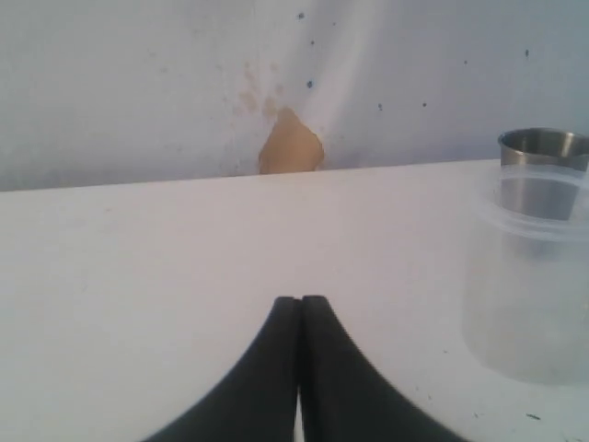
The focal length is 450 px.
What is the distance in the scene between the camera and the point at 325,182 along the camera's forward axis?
70.6cm

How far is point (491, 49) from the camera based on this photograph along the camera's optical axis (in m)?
0.705

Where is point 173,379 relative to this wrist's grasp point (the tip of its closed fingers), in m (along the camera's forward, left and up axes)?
(0.237, 0.095, -0.108)

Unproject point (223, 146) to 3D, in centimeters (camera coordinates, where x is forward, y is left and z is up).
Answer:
(75.1, 11.6, 9.0)

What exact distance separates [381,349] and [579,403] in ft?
0.460

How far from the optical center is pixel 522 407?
31.9cm

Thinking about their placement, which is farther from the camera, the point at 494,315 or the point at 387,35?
the point at 387,35

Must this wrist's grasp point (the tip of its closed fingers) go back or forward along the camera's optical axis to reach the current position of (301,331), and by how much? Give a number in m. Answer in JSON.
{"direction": "back", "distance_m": 0.024}

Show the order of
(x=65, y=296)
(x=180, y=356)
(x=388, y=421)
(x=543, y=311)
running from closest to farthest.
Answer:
1. (x=388, y=421)
2. (x=543, y=311)
3. (x=180, y=356)
4. (x=65, y=296)

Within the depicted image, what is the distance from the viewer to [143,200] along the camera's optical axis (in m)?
0.678

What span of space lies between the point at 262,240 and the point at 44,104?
1.408 ft

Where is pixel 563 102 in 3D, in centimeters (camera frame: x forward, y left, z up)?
(74.7, -44.1, 16.0)

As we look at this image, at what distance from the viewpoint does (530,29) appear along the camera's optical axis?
694mm

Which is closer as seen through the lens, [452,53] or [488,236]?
[488,236]

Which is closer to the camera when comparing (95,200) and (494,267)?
(494,267)

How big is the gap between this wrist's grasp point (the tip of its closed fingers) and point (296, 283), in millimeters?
348

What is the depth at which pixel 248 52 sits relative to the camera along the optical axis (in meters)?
0.689

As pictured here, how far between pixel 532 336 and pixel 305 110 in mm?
492

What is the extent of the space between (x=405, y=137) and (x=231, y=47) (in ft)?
1.039

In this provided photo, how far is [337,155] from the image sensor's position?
2.519ft

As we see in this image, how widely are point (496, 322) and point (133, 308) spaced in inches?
12.74

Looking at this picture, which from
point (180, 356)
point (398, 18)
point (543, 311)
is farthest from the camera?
point (398, 18)

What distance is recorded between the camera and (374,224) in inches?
22.44

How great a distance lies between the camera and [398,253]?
0.504 m

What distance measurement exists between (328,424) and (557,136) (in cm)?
51.5

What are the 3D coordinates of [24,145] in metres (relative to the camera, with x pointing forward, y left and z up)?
(0.734, 0.431, 0.088)

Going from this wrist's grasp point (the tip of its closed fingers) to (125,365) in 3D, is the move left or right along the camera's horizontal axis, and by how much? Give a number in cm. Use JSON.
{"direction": "left", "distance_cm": 13.9}
